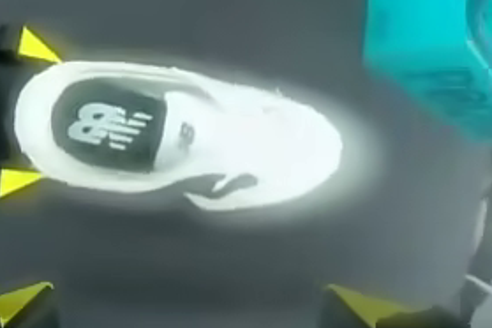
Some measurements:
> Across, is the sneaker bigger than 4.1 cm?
yes
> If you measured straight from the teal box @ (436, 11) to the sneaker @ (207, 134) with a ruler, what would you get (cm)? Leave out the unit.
31
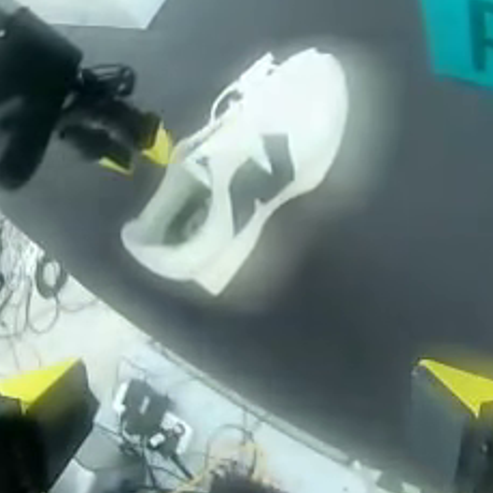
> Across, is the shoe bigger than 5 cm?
yes
